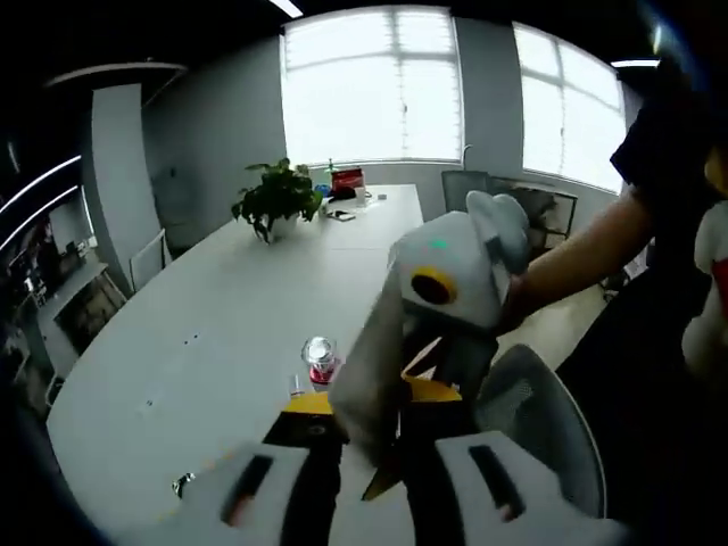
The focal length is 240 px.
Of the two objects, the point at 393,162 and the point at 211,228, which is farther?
the point at 211,228

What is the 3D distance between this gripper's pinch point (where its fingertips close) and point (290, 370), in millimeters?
357

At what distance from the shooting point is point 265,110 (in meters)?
1.92

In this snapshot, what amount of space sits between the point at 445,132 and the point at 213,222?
9.505 ft

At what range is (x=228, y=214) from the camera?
2512mm

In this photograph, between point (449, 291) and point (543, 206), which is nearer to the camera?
point (449, 291)

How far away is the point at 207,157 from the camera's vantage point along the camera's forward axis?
7.056ft

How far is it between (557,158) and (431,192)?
5.269ft

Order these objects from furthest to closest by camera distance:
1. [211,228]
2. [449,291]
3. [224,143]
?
[211,228], [224,143], [449,291]

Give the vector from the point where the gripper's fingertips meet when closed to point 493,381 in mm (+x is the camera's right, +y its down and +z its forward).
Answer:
(174, 101, 150)

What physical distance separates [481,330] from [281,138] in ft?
8.51

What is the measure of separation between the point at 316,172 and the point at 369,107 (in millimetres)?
846

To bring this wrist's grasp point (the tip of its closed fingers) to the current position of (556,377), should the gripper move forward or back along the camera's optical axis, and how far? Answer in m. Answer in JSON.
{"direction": "forward", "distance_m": 0.072}

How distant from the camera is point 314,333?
0.51 m

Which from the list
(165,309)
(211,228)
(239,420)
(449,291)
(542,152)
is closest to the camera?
(449,291)

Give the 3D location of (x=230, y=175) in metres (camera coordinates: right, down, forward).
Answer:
(-1.595, -1.111, 2.272)

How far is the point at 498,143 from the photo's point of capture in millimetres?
1872

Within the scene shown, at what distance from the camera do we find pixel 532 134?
1.76 meters

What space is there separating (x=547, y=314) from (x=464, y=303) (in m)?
1.94

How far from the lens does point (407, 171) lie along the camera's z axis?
2.20 m

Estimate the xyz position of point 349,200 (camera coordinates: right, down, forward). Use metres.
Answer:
(-0.121, -0.452, 1.474)

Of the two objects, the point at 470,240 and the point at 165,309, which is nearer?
the point at 470,240

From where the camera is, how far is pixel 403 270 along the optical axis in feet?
0.41

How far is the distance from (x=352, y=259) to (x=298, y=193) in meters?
0.35

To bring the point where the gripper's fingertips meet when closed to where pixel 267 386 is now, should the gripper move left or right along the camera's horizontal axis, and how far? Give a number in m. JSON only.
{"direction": "left", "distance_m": 0.186}

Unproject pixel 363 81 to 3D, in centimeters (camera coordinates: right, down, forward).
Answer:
(-5.2, -184.4, 178.1)

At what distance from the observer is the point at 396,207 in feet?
4.18
